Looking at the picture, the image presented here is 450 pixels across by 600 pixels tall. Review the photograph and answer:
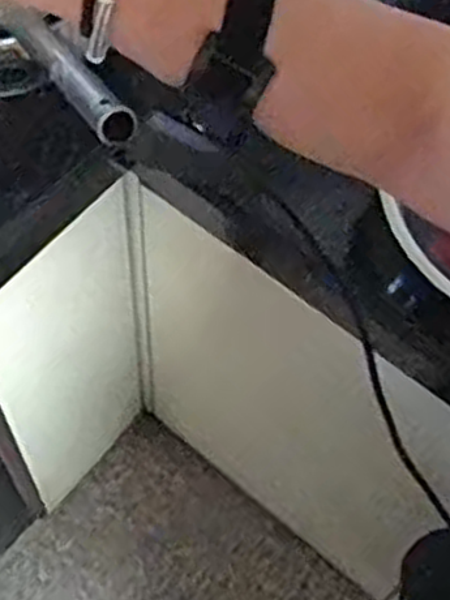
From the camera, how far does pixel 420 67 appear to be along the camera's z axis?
408 millimetres

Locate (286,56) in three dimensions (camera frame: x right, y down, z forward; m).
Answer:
(0.028, -0.112, 0.412)

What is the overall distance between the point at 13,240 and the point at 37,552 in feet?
2.388

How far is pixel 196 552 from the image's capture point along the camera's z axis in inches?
55.39

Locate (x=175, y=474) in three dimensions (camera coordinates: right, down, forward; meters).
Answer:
(-0.074, 0.251, 1.430)

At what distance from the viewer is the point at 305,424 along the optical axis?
1135mm

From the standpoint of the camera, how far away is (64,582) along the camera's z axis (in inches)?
54.02

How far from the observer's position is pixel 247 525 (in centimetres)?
141.6

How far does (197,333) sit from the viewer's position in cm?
112.5

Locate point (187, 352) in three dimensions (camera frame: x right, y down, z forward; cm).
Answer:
(-4.6, 6.1, 114.9)

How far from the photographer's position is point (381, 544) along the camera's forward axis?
1.214 meters

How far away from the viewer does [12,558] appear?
1390 millimetres

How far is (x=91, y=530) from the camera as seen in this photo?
54.95 inches

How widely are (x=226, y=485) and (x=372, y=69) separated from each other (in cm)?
109.3

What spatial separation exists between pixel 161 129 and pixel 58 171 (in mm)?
365

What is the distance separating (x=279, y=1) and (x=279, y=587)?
1.122 m

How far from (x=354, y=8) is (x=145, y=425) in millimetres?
1087
